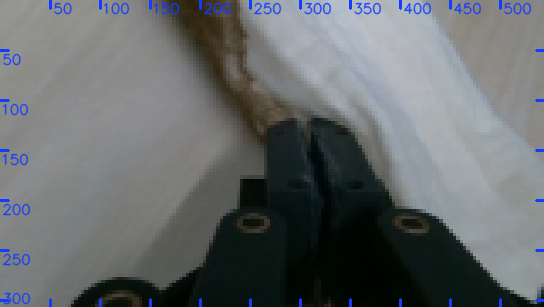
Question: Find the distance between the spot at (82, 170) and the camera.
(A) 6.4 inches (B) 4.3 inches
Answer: B

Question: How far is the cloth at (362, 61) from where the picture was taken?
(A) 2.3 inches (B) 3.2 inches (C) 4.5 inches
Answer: C

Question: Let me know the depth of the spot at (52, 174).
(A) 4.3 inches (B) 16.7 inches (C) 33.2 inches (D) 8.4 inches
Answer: A

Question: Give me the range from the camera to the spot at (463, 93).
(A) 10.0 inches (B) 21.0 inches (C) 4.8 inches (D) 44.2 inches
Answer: C

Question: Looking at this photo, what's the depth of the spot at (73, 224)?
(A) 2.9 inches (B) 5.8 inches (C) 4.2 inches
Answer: C

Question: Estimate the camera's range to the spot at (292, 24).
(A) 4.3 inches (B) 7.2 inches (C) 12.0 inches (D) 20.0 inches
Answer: A

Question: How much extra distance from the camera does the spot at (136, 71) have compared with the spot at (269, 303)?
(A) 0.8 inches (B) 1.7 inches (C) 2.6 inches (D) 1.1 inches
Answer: C

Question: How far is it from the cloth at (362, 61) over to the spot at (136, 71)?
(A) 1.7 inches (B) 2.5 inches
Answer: B

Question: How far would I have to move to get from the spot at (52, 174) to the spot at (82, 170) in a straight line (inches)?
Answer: 0.3 inches

